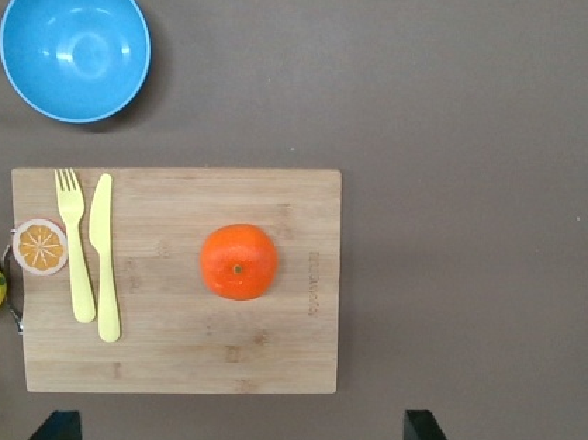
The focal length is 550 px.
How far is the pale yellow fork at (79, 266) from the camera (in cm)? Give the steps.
Real size: about 15.7 cm
Opposite edges: (66, 169), (87, 322)
Size in pixels = sqrt((87 - 66)^2 + (322 - 169)^2) = 154 px
Depth = focal length * real size / size in pixels = 550 * 15.7 / 154 = 56.1 cm
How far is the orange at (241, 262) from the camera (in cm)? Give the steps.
Real size: about 7.2 cm
Opposite edges: (200, 262), (277, 262)
Size in pixels = 277 - 200 = 77 px
Depth = focal length * real size / size in pixels = 550 * 7.2 / 77 = 51.4 cm
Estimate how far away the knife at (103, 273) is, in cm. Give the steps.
Real size: about 16.5 cm
Opposite edges: (98, 180), (108, 340)
Size in pixels = sqrt((108 - 98)^2 + (340 - 180)^2) = 160 px
Depth = focal length * real size / size in pixels = 550 * 16.5 / 160 = 56.7 cm
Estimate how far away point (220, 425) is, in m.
0.595
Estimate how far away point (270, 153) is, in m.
0.553
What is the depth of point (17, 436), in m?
0.595
